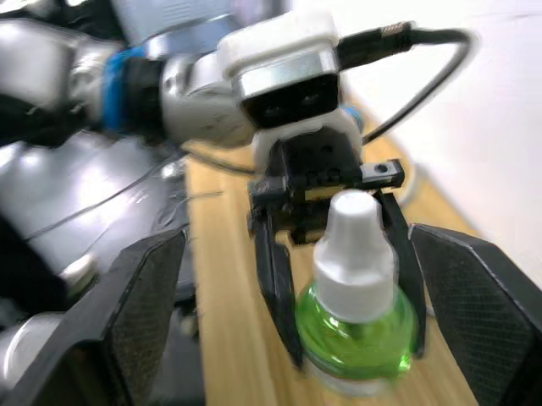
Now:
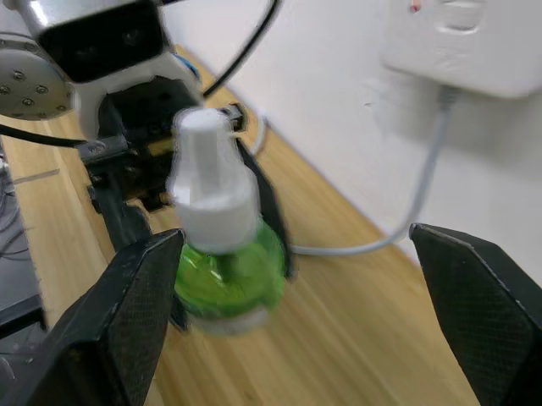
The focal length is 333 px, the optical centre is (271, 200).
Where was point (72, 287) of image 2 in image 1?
[220, 298]
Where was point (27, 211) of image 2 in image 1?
[195, 223]
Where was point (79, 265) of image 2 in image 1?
[228, 279]
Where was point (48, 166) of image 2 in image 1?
[218, 187]
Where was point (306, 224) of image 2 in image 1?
hidden
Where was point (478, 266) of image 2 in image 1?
on the gripper
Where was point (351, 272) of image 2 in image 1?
hidden
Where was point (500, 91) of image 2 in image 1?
out of view
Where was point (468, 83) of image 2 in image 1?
out of view
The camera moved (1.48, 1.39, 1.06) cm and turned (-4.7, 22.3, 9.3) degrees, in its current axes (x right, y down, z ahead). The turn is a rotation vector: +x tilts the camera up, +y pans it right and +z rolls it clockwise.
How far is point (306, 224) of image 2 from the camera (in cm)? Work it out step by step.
In image 1: hidden, so can't triangulate
Estimated depth: about 36.0 cm
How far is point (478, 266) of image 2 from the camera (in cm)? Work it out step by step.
In image 1: it moves with the camera, so can't triangulate
Estimated depth: about 7.0 cm
